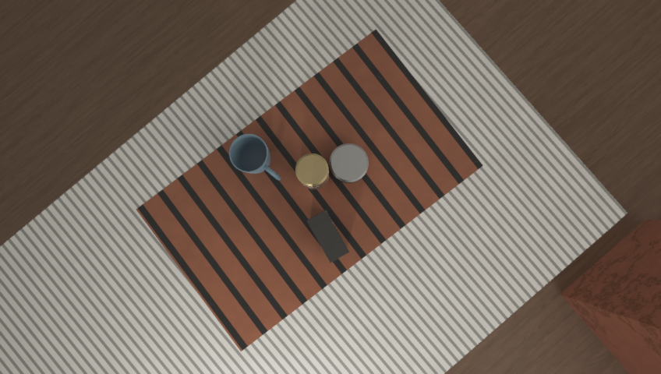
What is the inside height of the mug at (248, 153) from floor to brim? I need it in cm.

9.0 cm

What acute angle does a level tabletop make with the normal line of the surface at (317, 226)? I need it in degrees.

90 deg

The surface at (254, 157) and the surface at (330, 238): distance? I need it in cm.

28.2 cm

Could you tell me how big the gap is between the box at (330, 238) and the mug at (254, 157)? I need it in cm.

10.5 cm

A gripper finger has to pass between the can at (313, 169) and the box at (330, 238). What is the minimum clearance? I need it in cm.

5.1 cm

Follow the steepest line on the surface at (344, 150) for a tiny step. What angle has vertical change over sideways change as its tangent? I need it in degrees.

1 deg

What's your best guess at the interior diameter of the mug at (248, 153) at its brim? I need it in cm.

7.4 cm

